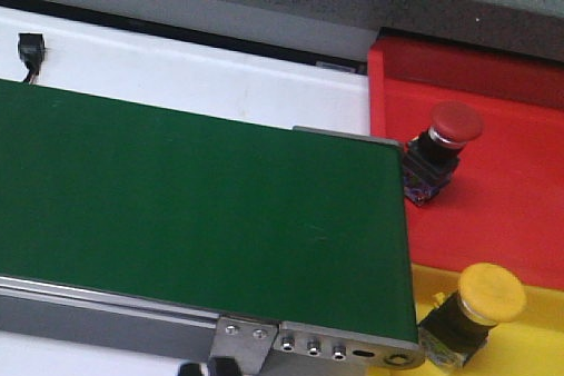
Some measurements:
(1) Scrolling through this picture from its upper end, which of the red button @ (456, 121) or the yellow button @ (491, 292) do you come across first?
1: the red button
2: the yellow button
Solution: 1
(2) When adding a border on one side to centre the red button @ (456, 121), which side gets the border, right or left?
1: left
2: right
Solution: 2
